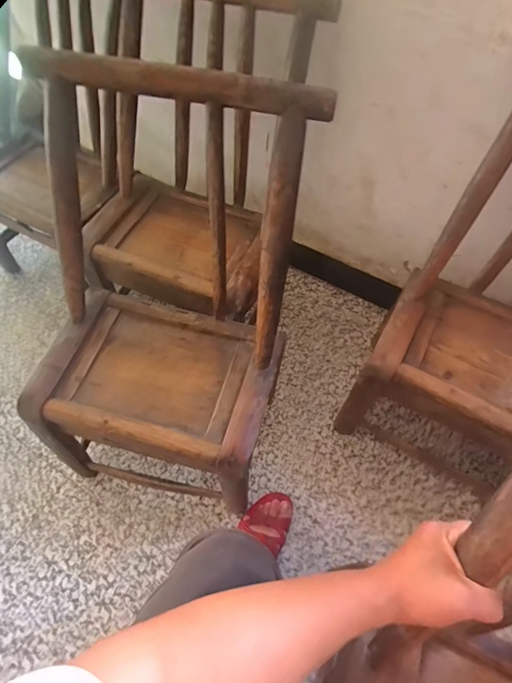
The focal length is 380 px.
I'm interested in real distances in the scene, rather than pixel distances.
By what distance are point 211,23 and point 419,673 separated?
3.271 ft

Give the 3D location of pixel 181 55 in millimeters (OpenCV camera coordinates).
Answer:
(-133, -508, 678)

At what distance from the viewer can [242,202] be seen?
2.751 ft

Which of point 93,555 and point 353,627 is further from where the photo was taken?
point 93,555

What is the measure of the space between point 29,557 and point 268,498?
0.495 m

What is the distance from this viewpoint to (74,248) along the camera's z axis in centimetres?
60.6

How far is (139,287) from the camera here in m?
0.949

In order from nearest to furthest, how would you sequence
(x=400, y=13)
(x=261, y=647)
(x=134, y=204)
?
(x=261, y=647), (x=400, y=13), (x=134, y=204)

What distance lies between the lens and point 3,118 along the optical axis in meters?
0.932

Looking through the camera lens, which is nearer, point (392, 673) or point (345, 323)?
point (392, 673)

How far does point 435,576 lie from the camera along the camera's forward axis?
0.309m

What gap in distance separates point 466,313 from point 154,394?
58.2 cm

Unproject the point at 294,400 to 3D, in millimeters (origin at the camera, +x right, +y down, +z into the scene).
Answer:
(93, 144, 931)

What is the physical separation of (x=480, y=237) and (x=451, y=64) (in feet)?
1.041

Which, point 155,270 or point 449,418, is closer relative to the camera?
point 449,418

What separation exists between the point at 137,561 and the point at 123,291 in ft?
2.115

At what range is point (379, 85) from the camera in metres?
0.706

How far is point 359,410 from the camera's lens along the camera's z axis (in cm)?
73.1

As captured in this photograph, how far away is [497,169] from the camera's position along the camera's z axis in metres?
0.579

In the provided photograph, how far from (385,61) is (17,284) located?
3.787ft

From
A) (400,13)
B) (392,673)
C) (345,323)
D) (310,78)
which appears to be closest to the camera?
(392,673)

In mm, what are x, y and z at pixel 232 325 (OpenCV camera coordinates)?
(-43, -28, 690)

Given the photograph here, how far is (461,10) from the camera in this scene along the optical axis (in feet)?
1.835
